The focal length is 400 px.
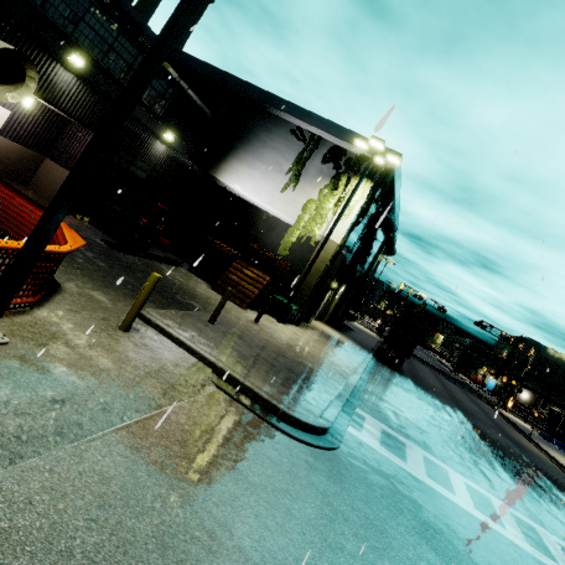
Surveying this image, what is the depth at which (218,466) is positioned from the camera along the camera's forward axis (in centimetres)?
618

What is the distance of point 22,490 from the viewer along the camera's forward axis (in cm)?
421

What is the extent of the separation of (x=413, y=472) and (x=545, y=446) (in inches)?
1271

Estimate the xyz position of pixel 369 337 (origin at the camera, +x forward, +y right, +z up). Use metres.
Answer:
(42.71, 9.68, -5.84)

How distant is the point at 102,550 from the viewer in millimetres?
4015

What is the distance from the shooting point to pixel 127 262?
1508 cm

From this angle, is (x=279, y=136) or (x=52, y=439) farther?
(x=279, y=136)

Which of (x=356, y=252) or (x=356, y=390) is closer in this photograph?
(x=356, y=390)

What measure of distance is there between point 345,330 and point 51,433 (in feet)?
102

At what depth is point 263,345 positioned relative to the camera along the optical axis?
44.2 ft

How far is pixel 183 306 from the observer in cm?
1337

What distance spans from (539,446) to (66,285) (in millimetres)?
37034

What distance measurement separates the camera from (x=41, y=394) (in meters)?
5.46

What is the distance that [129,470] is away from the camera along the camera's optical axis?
5.17 meters

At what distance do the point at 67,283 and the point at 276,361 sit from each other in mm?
5970

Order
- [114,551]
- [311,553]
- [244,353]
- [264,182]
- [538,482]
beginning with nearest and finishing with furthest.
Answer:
[114,551] → [311,553] → [244,353] → [538,482] → [264,182]

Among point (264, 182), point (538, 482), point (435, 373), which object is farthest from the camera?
point (435, 373)

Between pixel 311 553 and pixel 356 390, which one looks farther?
pixel 356 390

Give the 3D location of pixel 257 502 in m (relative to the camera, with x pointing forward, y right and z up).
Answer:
(5.84, -0.30, -3.01)

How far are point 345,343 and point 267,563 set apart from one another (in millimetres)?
21318

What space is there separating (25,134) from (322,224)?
538 inches

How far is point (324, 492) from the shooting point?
7.03 meters

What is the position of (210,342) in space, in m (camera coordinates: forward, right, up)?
(10.65, -1.78, -1.50)
